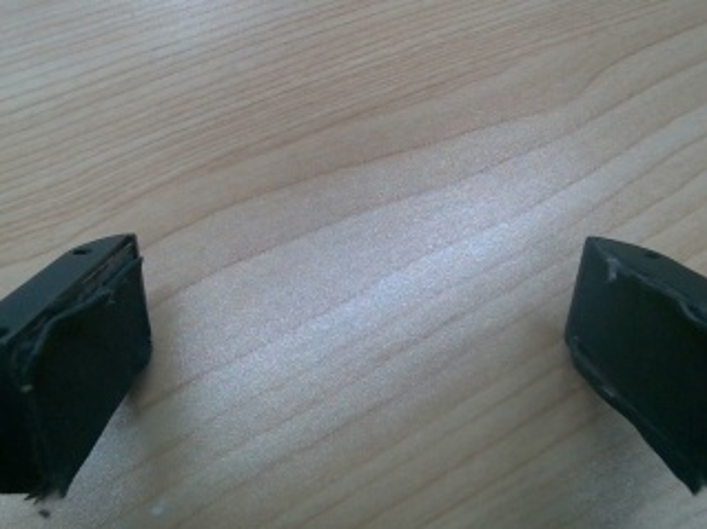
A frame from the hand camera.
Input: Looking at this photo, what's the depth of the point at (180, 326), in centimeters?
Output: Looks like 13 cm.
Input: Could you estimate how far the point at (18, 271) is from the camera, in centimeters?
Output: Roughly 13 cm from the viewpoint.
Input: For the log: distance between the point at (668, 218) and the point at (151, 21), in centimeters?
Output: About 18 cm, straight-line.
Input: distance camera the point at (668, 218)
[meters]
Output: Roughly 0.15 m.
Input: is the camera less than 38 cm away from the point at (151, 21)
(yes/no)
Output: Yes.
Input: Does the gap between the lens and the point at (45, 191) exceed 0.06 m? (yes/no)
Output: Yes.
